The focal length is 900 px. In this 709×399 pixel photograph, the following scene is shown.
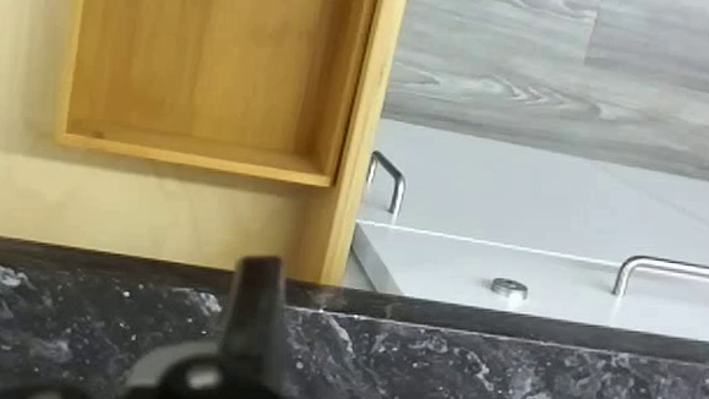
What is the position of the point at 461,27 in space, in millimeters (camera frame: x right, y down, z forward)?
(155, -251, 1308)

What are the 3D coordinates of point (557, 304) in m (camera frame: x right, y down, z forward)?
(0.121, 0.062, 0.534)

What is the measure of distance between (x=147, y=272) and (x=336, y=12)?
20.4cm

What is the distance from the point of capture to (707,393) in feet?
1.583

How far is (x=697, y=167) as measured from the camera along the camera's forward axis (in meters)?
1.436

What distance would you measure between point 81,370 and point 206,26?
21.5cm

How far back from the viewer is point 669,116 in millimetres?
1404

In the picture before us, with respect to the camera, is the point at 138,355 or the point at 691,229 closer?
the point at 138,355

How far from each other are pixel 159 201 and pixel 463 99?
846 millimetres

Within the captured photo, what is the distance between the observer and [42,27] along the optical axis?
514 mm

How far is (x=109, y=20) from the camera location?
512 millimetres

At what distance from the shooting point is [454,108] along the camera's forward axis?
1338mm

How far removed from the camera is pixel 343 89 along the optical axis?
50.3 centimetres

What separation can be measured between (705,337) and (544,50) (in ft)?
2.797

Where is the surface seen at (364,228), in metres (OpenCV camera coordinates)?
(0.007, 0.020, 0.622)

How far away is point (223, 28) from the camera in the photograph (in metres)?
0.526

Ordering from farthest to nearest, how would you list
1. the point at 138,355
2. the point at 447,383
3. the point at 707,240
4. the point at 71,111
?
the point at 707,240 > the point at 71,111 > the point at 447,383 > the point at 138,355

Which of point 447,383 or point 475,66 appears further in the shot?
point 475,66

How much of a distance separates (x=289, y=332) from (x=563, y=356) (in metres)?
0.143

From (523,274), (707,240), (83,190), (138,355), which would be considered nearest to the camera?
(138,355)

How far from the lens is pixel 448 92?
1.329 metres

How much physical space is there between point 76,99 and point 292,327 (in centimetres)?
18.6
